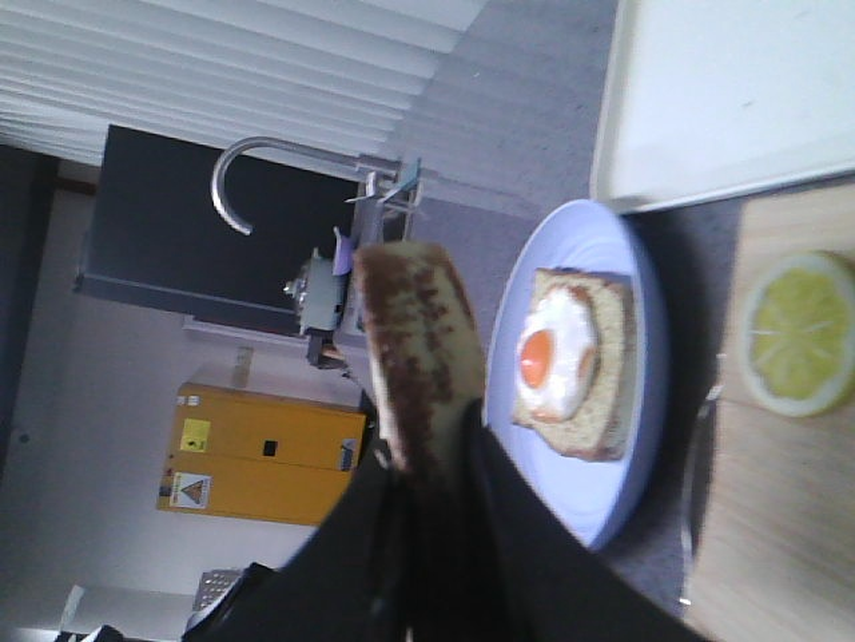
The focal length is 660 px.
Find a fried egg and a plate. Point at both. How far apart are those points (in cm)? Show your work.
Fried egg: pixel (556, 348), depth: about 38.9 cm
Plate: pixel (592, 495), depth: about 38.1 cm
Gap across the image: about 8.6 cm
Depth gap = 38.9 - 38.1 = 0.8 cm
Distance = sqrt(gap across the image^2 + depth gap^2) = sqrt(8.6^2 + 0.8^2) = 8.6 cm
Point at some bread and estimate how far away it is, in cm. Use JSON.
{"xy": [592, 435], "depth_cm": 35.3}
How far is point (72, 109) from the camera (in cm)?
199.4
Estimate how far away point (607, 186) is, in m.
0.429
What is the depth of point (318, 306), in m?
2.021
